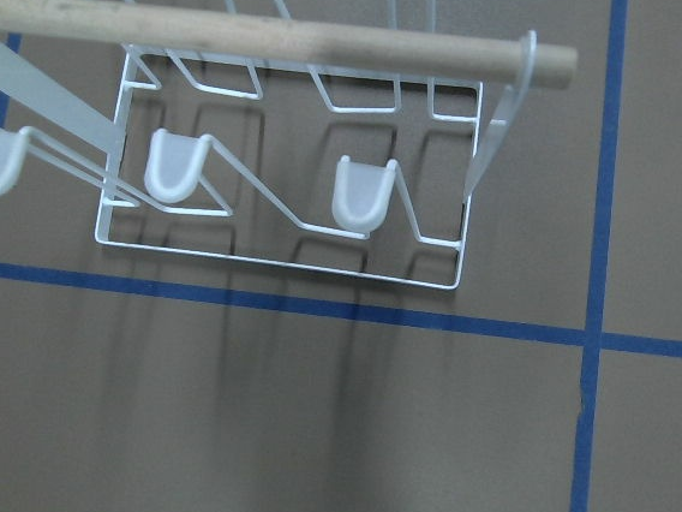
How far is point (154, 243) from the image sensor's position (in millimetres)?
359

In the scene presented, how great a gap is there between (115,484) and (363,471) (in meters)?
0.15

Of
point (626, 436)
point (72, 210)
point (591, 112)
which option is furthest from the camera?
point (72, 210)

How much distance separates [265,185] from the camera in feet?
1.17

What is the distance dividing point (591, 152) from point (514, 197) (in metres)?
0.06

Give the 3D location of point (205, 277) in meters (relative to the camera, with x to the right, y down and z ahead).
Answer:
(-0.086, 0.013, 0.355)

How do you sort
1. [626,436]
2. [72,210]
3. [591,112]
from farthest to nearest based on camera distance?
[72,210] > [591,112] > [626,436]

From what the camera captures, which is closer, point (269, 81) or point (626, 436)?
point (626, 436)

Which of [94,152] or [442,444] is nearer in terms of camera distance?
[442,444]

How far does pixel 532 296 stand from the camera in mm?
333

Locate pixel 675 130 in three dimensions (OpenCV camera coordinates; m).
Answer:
(0.205, -0.077, 0.335)

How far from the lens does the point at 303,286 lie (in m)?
0.35

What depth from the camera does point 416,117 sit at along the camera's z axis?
1.152ft

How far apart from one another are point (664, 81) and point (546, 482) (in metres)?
0.26

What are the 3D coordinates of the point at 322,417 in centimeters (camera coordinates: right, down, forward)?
(-1.1, 9.9, 33.9)

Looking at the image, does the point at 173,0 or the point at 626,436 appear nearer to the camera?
the point at 626,436

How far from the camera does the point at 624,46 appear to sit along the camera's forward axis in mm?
344

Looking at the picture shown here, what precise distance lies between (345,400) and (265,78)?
0.21 metres

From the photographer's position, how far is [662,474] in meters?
0.32

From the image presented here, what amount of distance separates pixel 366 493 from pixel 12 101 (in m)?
0.34

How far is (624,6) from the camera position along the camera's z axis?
0.34 metres

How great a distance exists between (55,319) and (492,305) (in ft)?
0.91

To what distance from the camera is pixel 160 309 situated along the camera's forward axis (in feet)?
1.17
